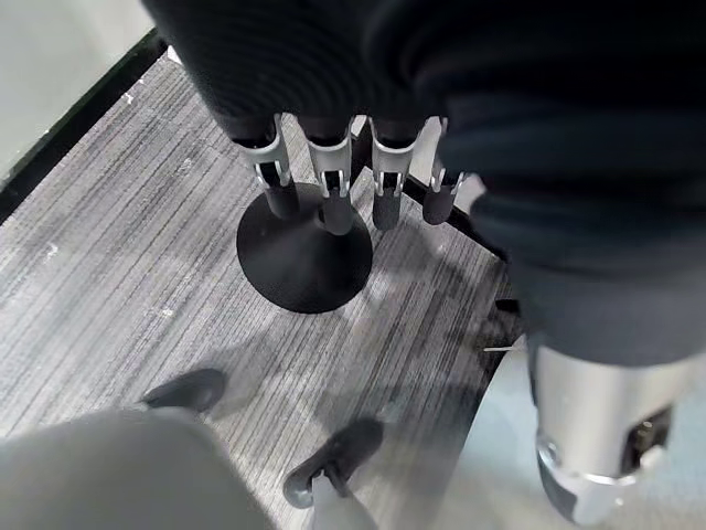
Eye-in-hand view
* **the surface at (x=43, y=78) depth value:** 490 mm.
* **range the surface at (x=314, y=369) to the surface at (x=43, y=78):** 605 mm.
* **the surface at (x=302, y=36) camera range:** 62 mm.
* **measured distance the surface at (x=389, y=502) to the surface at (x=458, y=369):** 292 mm.
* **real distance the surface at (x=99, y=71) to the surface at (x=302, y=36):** 720 mm.
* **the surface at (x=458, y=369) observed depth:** 747 mm.
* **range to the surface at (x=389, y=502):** 657 mm.
